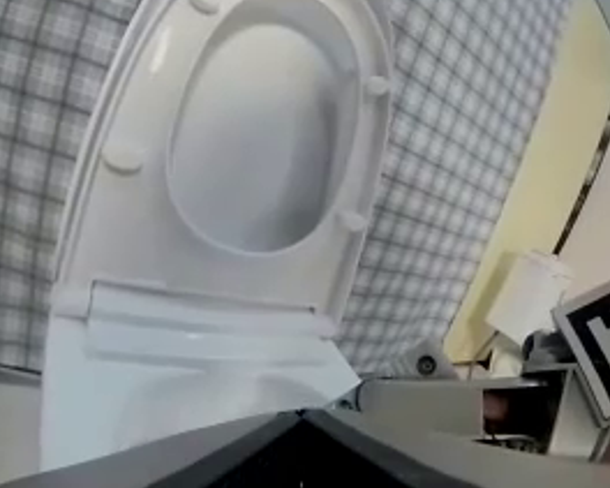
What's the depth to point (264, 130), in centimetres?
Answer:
Approx. 44.4 centimetres
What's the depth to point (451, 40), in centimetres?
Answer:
Approx. 79.0 centimetres
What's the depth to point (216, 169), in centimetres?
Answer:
Approx. 42.1 centimetres
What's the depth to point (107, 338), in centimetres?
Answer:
Approx. 31.5 centimetres
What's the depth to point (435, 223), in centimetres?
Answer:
Approx. 102.9 centimetres
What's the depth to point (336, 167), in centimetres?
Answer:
Approx. 46.2 centimetres
